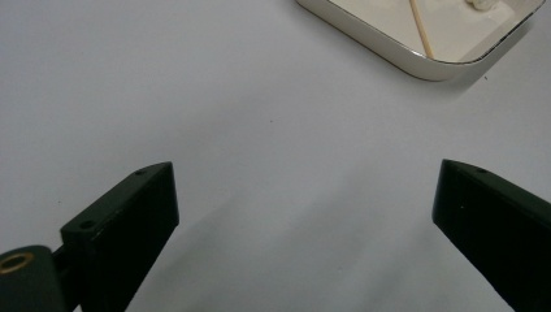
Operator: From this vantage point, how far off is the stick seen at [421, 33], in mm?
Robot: 195 millimeters.
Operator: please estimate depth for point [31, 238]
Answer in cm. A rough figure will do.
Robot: 11 centimeters.
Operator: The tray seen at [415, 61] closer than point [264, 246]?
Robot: Nope.
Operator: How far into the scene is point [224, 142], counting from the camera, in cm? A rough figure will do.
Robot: 14 centimeters.
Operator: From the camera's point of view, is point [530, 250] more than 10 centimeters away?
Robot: Nope.
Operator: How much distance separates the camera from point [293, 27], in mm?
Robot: 194 millimeters.
